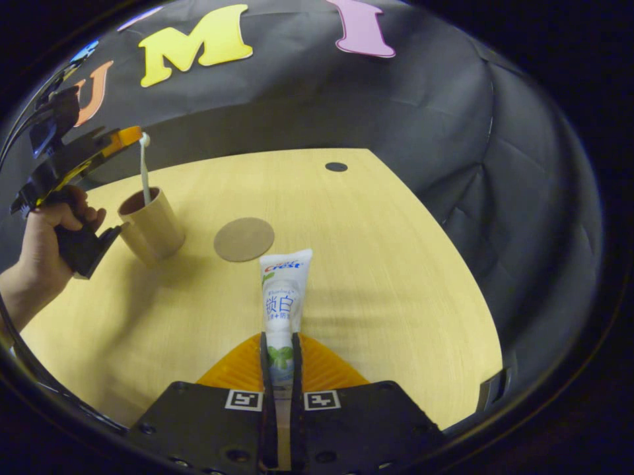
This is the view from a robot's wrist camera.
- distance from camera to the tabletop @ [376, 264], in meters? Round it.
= 0.28
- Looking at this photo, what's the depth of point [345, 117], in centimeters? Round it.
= 50
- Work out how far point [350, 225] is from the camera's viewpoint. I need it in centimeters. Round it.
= 34
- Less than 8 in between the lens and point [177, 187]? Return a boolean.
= False
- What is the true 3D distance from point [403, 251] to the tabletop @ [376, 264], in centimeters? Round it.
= 6
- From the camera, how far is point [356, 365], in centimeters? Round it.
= 18
